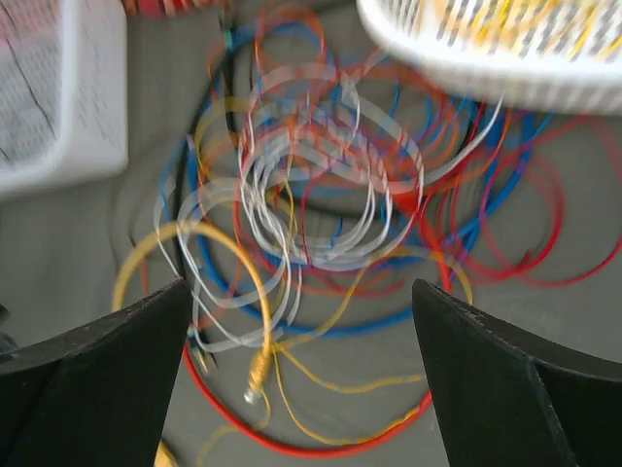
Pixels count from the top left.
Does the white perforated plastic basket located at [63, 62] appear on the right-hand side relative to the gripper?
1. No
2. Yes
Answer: 1. No
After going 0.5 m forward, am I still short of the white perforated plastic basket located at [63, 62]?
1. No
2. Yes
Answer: 1. No
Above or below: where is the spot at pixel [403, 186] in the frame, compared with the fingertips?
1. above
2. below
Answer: 1. above
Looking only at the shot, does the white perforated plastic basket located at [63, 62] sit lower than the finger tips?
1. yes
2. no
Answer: 2. no
